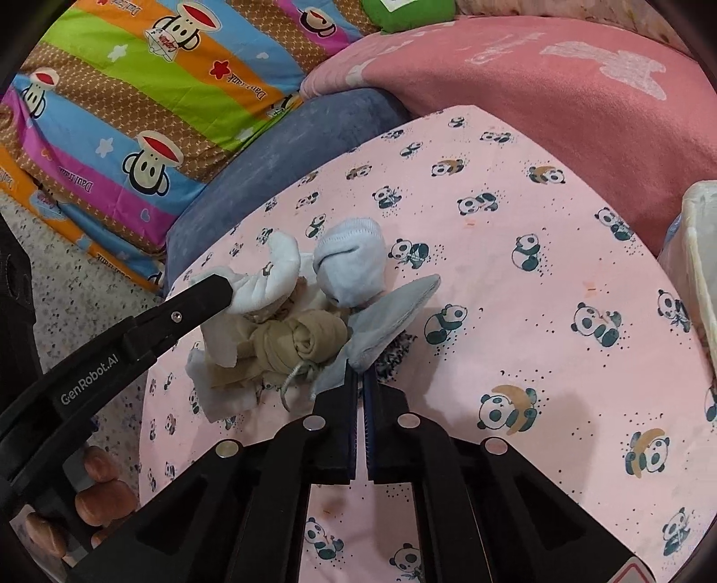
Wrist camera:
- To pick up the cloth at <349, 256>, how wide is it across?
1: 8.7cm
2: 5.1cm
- 2
